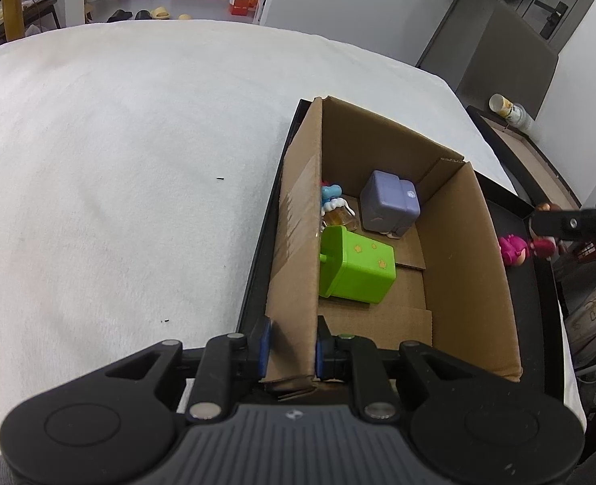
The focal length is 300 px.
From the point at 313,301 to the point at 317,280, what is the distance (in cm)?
1.1

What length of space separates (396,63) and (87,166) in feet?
2.305

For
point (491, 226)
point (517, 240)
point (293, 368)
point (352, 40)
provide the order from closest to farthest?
point (293, 368)
point (491, 226)
point (517, 240)
point (352, 40)

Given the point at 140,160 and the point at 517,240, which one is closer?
the point at 140,160

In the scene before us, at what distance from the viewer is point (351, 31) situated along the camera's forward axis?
4.483ft

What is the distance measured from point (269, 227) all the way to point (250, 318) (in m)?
0.075

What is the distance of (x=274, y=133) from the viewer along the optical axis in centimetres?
33.9

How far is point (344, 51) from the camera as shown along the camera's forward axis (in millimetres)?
563

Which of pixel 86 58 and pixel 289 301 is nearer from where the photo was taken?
pixel 289 301

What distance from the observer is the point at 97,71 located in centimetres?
34.0

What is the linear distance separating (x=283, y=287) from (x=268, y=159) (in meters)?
0.191

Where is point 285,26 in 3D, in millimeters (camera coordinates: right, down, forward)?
(-63, -1193, 1348)

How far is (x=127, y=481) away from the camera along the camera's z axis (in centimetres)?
3.4

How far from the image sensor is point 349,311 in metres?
0.232

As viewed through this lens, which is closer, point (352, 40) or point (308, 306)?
point (308, 306)

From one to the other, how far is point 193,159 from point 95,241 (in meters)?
0.128

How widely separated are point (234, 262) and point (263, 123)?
0.192 meters

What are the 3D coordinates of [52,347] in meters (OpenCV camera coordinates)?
(-0.185, 0.077, 0.159)

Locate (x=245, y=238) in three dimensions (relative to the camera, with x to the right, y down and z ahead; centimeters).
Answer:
(-4.5, -0.3, 25.4)

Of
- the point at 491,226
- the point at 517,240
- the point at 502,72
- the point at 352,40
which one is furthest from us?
the point at 352,40

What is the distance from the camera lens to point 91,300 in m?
0.188

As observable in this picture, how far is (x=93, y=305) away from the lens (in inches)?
7.36

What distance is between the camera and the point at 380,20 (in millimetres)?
1288
